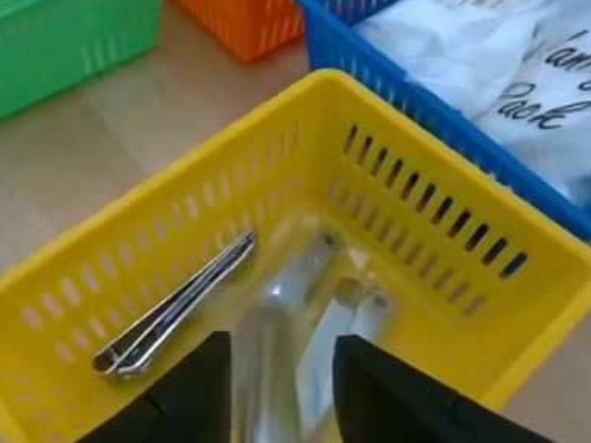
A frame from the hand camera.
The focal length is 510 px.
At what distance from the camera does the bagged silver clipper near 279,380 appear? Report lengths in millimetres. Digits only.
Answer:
174
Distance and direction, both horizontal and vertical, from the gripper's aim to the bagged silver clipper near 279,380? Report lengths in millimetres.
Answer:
6 to the right, 42 down
